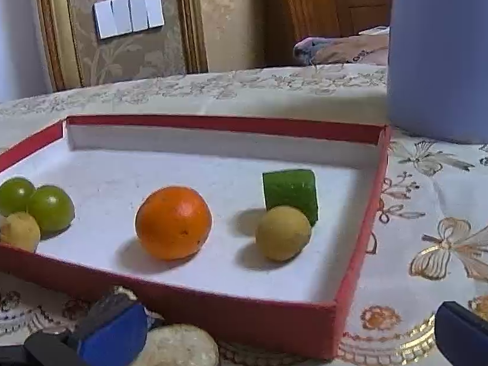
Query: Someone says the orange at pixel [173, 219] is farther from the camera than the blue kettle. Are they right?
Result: No.
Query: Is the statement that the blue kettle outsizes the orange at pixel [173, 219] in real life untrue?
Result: No.
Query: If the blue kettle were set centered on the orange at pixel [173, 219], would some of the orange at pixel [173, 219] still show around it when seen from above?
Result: No.
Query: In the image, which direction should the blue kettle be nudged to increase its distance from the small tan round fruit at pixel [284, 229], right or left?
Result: Right.
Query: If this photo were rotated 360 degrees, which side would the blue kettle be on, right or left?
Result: Right.
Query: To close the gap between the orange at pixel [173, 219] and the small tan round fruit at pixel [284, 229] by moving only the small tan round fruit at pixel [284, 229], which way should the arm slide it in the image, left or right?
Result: Left.
